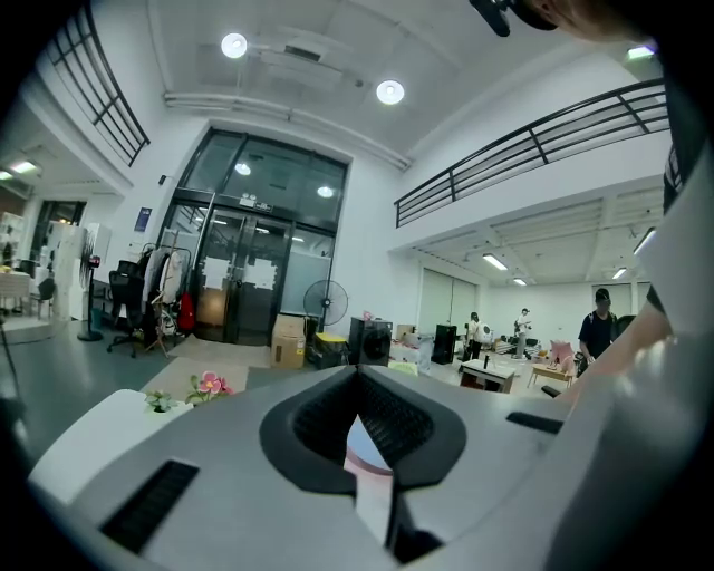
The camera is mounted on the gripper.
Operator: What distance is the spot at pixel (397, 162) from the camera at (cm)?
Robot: The depth of the spot at pixel (397, 162) is 417 centimeters.
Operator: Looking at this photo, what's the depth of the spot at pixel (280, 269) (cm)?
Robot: The spot at pixel (280, 269) lies at roughly 338 centimeters from the camera.
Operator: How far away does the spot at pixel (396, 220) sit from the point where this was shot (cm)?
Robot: In this image, the depth of the spot at pixel (396, 220) is roughly 432 centimeters.
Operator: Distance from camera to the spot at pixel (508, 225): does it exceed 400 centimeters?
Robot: no
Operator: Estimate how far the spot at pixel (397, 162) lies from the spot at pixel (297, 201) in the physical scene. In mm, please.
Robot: Taking depth into account, the spot at pixel (297, 201) and the spot at pixel (397, 162) are 3043 millimeters apart.
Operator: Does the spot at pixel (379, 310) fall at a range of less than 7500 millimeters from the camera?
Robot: yes
